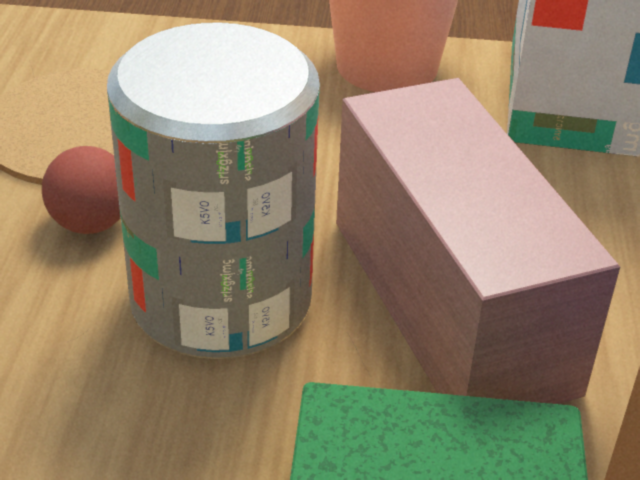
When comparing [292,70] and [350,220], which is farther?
[350,220]

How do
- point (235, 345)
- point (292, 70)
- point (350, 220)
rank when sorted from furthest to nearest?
point (350, 220) > point (235, 345) > point (292, 70)

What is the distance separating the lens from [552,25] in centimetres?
51.0

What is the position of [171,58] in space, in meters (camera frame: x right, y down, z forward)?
(-0.052, -0.064, 0.395)

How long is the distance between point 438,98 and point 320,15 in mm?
2033

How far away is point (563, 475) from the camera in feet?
1.182

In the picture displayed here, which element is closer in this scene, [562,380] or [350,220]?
[562,380]

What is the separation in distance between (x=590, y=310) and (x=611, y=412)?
5.1cm

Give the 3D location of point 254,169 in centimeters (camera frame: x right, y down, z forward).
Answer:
(-2.2, -2.4, 37.6)

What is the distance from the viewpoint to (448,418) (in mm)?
377

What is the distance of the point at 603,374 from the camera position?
1.430ft

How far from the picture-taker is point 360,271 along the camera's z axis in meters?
0.477

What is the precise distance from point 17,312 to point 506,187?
20.1 centimetres

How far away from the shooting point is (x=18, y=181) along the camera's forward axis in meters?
0.518

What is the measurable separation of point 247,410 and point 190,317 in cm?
4.1

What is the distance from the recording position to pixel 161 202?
38.6 centimetres

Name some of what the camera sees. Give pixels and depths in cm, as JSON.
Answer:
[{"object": "ball", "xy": [82, 190], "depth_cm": 46.5}]

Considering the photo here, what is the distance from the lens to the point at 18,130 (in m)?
0.542
